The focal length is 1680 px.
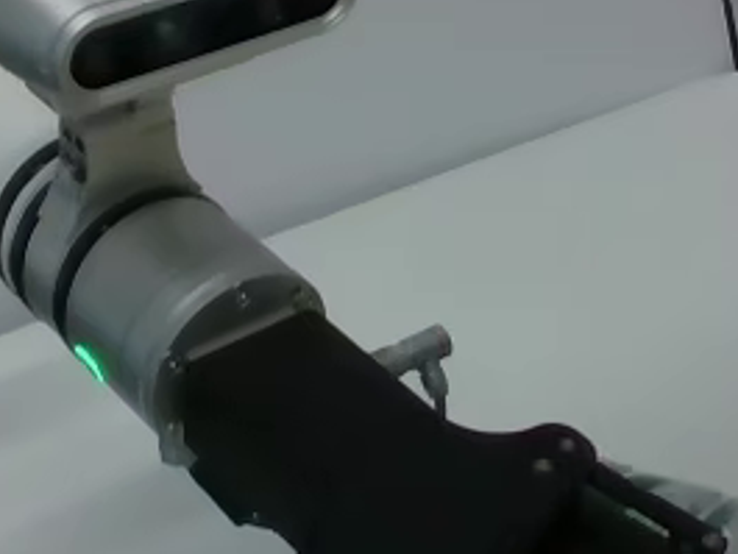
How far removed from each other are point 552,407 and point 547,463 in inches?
10.49

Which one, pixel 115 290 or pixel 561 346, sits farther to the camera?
pixel 561 346

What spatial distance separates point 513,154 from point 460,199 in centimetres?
6.4

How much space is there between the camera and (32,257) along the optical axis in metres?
0.48

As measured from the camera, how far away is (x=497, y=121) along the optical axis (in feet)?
3.16

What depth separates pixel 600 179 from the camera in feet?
2.87

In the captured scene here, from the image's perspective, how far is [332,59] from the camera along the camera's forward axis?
0.93 metres

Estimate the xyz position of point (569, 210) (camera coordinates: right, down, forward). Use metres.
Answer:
(0.101, -0.034, 0.844)

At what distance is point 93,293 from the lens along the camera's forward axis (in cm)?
45.8

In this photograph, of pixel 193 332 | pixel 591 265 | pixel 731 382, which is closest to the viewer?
pixel 193 332

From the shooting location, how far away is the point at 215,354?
43.1 centimetres

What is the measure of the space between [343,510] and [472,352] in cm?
34.1

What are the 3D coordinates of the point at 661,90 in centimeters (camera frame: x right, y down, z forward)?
(17.0, -10.9, 98.4)

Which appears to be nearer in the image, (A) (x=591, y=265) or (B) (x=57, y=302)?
(B) (x=57, y=302)

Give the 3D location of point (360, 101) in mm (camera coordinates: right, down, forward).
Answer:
(-5, -97, 937)

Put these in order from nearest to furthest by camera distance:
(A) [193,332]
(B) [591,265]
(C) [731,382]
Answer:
(A) [193,332] < (C) [731,382] < (B) [591,265]

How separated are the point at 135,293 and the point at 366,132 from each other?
0.51 metres

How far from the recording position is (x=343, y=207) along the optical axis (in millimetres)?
952

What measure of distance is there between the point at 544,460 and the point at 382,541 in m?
0.04

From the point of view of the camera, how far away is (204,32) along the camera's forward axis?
41.5 centimetres

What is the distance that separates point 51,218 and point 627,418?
24.4 cm

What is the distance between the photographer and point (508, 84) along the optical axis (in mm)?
957
